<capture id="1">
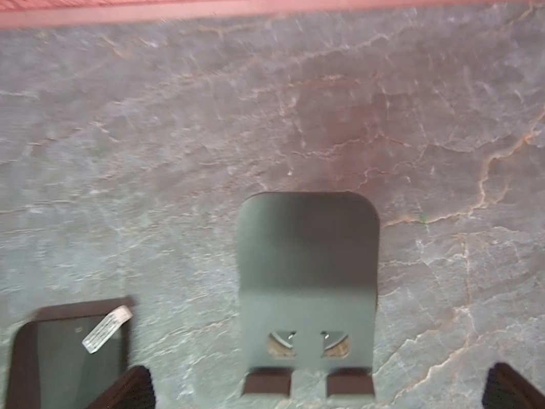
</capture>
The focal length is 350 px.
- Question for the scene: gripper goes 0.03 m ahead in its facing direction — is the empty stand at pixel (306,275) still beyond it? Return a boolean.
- True
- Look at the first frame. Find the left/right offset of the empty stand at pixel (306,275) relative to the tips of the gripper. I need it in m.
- Left: 0.002 m.
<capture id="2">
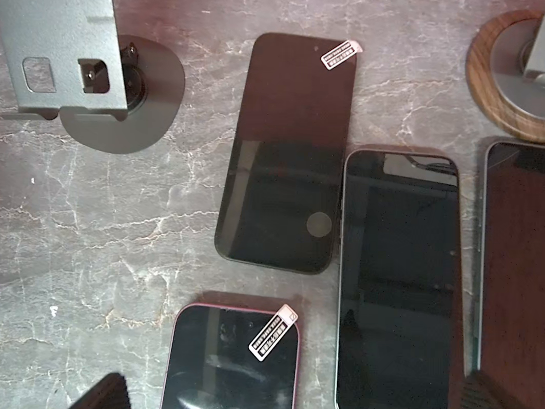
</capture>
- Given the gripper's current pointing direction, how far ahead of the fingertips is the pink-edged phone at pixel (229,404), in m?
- 0.057 m.
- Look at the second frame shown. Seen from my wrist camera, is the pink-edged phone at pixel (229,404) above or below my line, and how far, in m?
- Down: 0.087 m.
